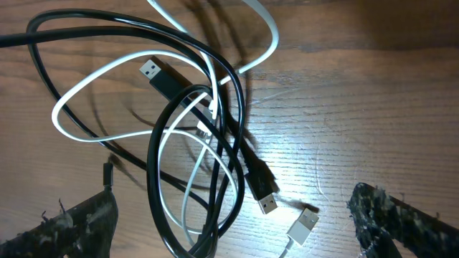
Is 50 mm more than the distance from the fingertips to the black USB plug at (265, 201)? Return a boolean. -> false
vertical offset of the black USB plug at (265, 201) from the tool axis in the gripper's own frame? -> down 58 mm
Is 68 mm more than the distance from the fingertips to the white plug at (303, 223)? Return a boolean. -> false
